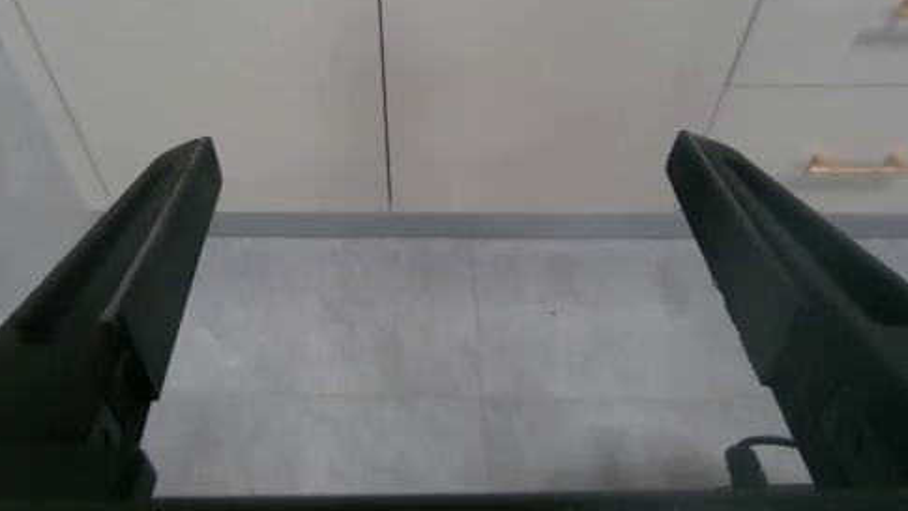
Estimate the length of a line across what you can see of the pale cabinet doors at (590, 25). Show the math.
Real size: about 40.4 cm
Edges: (384, 25), (746, 25)
Apparent size = 746 - 384 = 362 px
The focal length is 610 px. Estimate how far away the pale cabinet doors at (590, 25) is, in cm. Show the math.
Distance = focal length * real size / apparent size = 610 * 40.4 / 362 = 68.1 cm
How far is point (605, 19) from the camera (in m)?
0.677
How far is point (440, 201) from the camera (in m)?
0.896
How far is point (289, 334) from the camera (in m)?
0.906
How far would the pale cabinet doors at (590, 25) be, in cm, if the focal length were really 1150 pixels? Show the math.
Distance = focal length * real size / apparent size = 1150 * 40.4 / 362 = 128.3 cm
